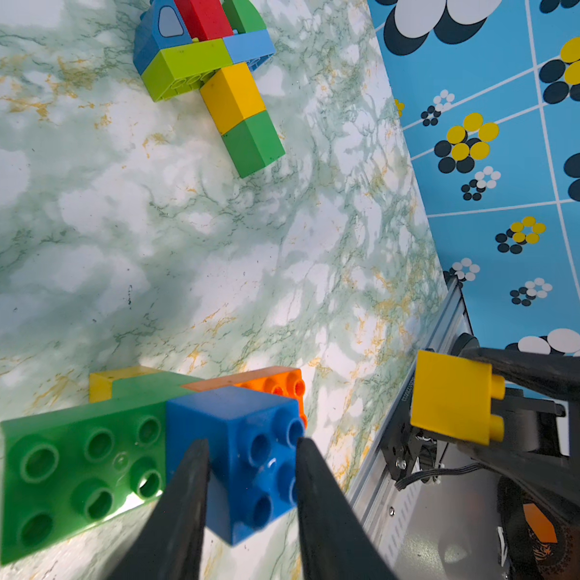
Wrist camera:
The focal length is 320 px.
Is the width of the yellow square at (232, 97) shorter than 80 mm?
Yes
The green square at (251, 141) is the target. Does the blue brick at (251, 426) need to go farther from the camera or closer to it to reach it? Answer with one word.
Farther
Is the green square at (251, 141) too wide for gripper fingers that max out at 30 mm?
Yes
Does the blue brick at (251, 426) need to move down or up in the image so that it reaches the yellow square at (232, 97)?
Up
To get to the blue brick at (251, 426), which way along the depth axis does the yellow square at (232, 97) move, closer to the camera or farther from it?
Closer
